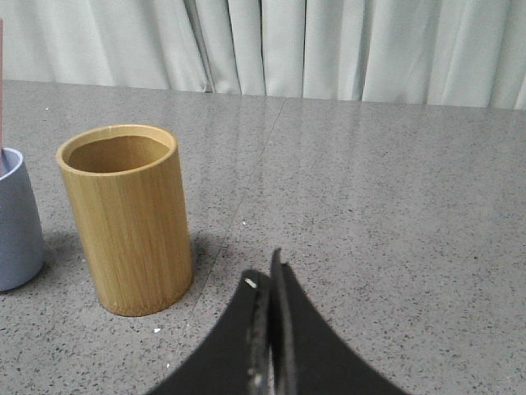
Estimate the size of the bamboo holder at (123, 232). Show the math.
Real size ~ 15.1 cm
Opposite edges: (109, 126), (163, 308)
Size in pixels = sqrt((163 - 109)**2 + (308 - 126)**2) = 190 px
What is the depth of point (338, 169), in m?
0.525
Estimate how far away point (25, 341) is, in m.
0.304
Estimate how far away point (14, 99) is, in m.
0.761
